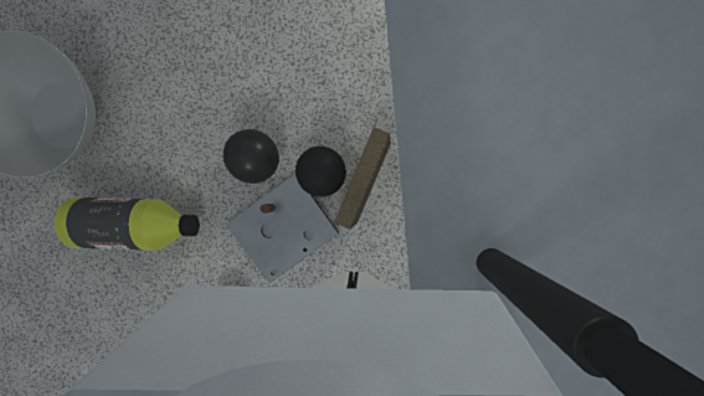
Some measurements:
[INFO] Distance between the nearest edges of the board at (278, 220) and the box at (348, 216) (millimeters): 19
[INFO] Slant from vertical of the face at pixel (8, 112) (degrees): 40
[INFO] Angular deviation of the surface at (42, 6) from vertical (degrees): 90
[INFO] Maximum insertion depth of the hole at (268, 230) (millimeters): 7
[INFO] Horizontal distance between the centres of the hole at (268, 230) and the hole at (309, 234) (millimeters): 58
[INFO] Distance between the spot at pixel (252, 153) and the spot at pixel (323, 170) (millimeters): 89
